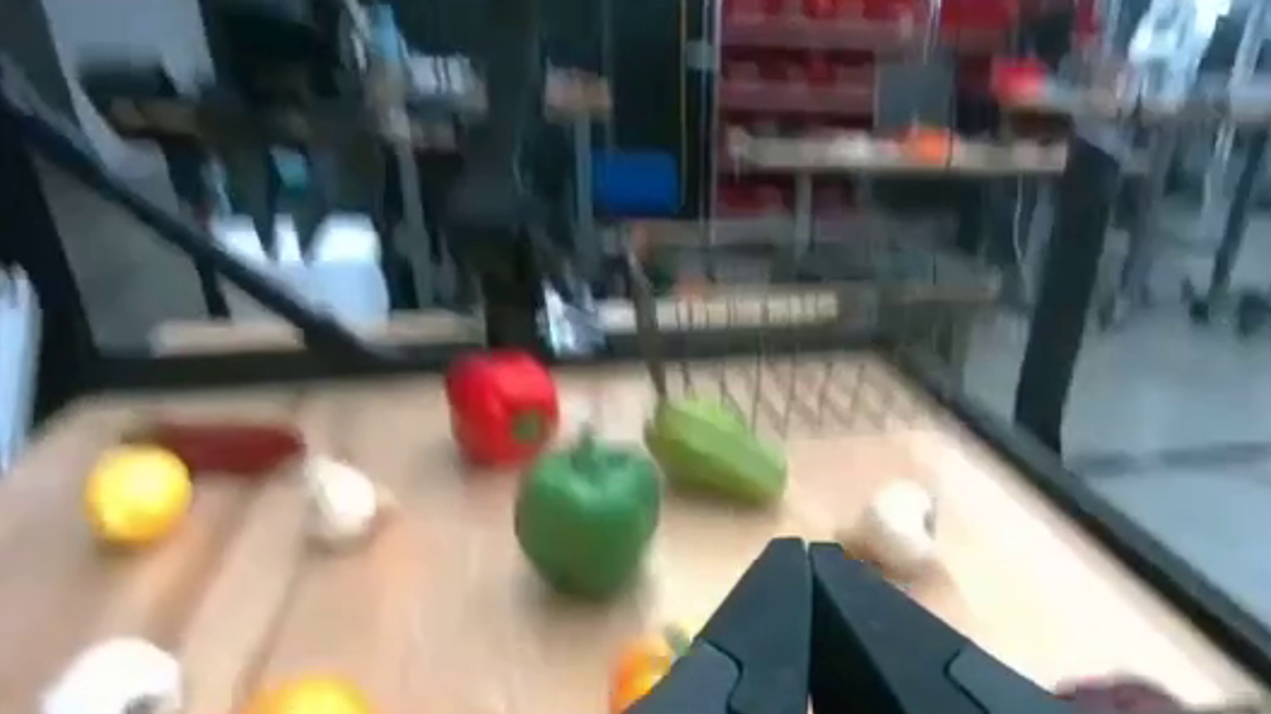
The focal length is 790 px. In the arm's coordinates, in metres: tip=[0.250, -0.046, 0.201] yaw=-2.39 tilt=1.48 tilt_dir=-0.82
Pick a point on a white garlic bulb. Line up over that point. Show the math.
White garlic bulb: at (109, 707)
Where the gripper would land: below the picture
Error right in the picture ≈ -0.267 m
Error up in the picture ≈ 0.146 m
Picture right, in the arm's axes = (cos(yaw), sin(yaw)) = (cos(-2.39), sin(-2.39)) = (-0.731, -0.683)
Picture up, in the arm's axes = (-sin(yaw), cos(yaw)) = (0.683, -0.731)
Move = error right × picture right + error up × picture up = -0.267 × (-0.731, -0.683) + 0.146 × (0.683, -0.731) = (0.295, 0.076) m
Goal = tip + move = (0.250, -0.046) + (0.295, 0.076) = (0.545, 0.030) m
Distance to move = √(0.295² + 0.076²) = 0.305 m
Lined up already (within 0.02 m)? 0.305 ≥ 0.02, so no
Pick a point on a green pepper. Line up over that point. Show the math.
Green pepper: at (587, 507)
Where the gripper would land: below the picture
Error right in the picture ≈ -0.087 m
Error up in the picture ≈ 0.258 m
Picture right, in the arm's axes = (cos(yaw), sin(yaw)) = (cos(-2.39), sin(-2.39)) = (-0.731, -0.683)
Picture up, in the arm's axes = (-sin(yaw), cos(yaw)) = (0.683, -0.731)
Move = error right × picture right + error up × picture up = -0.087 × (-0.731, -0.683) + 0.258 × (0.683, -0.731) = (0.240, -0.129) m
Goal = tip + move = (0.250, -0.046) + (0.240, -0.129) = (0.490, -0.175) m
Distance to move = √(0.240² + (-0.129)²) = 0.272 m
Lined up already (within 0.02 m)? 0.272 ≥ 0.02, so no
